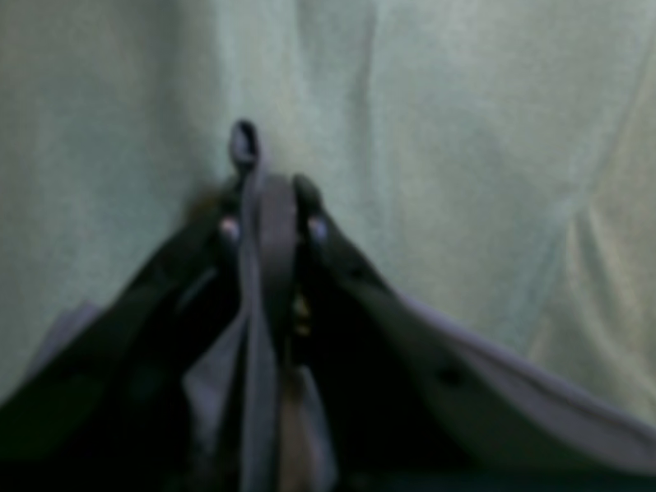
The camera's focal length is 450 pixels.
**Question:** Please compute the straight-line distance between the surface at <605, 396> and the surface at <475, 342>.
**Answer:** approx 4.3 centimeters

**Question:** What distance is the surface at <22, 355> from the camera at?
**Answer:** Somewhere near 10.5 centimeters.

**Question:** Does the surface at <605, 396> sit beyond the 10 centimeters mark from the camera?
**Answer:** Yes

